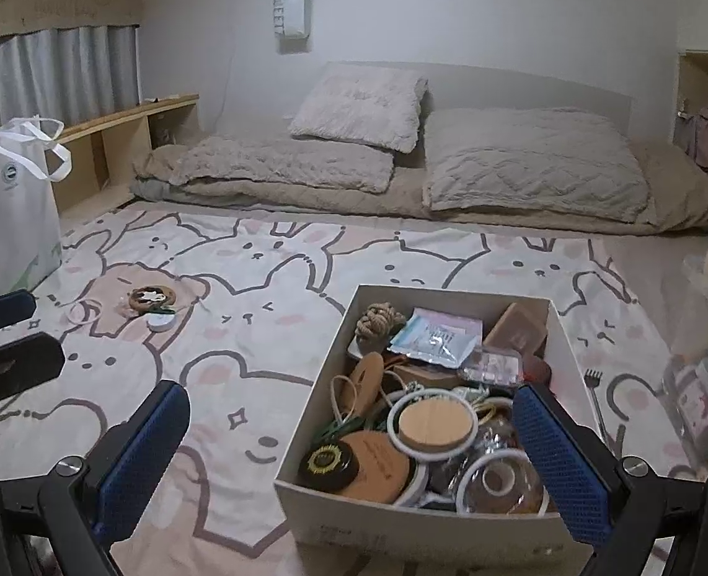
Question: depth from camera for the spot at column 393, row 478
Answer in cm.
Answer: 28.2

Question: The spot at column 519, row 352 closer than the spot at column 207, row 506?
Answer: No

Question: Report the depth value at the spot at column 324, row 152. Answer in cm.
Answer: 106.6

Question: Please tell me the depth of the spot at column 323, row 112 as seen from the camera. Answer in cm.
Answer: 108.0

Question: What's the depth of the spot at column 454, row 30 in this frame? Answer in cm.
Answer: 107.3

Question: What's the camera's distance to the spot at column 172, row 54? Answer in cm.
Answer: 127.7

